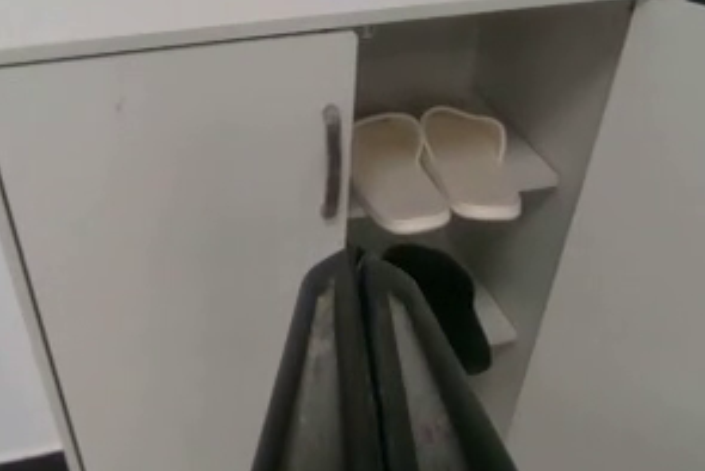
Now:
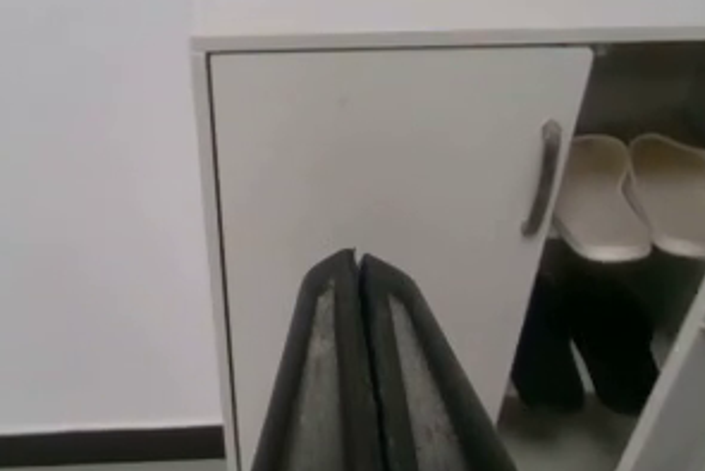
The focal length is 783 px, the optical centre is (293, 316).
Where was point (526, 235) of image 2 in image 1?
[327, 218]
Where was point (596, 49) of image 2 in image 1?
[360, 32]
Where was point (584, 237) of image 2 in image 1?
[388, 213]
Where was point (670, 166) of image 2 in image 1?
[461, 135]
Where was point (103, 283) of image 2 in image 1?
out of view
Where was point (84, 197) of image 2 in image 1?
out of view
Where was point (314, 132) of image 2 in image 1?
[97, 140]
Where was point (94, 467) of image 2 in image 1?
out of view
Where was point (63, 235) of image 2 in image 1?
out of view
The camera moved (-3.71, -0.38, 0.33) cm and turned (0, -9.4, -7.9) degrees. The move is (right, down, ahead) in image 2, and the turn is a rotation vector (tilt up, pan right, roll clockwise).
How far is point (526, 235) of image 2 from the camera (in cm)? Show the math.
Match in image 1: (327, 218)
Lens distortion: small
Corrected for the turn = (327, 218) rotated by (0, 9.4, 7.9) degrees = (471, 231)
Disparity in x = 471 - 526 = -55 px
Pixels from centre = 471 - 293 = 178 px
Depth = (focal length · move right - pixels from centre · move ahead) / disparity = (783 · (-3.71) - 178 · 0.33) / (-55) = (-2904.93 - 58.74) / (-55) = -2963.67 / (-55) = 53.9 cm
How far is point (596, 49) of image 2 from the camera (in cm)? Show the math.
Match in image 1: (360, 32)
Lens distortion: small
Corrected for the turn = (360, 32) rotated by (0, 9.4, 7.9) degrees = (532, 44)
Disparity in x = 532 - 596 = -64 px
Pixels from centre = 532 - 293 = 239 px
Depth = (focal length · move right - pixels from centre · move ahead) / disparity = (783 · (-3.71) - 239 · 0.33) / (-64) = (-2904.93 - 78.87) / (-64) = -2983.8 / (-64) = 46.6 cm
